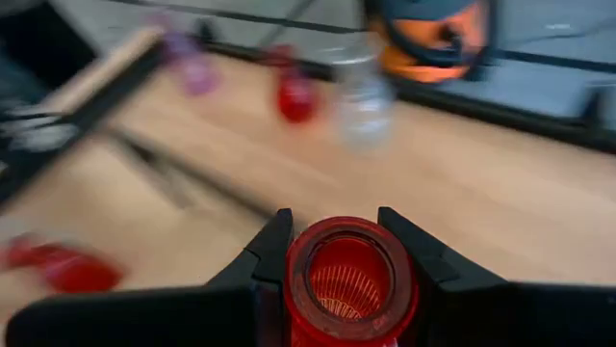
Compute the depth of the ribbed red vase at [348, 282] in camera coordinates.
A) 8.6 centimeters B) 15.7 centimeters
A)
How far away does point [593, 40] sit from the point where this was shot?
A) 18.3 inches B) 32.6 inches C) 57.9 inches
C)
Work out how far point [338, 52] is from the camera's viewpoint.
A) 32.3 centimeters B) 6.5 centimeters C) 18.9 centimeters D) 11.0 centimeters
A)
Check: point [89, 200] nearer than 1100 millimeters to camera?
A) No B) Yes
B)
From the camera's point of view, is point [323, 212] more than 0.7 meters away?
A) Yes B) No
B)
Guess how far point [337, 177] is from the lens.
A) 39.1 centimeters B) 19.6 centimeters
A)
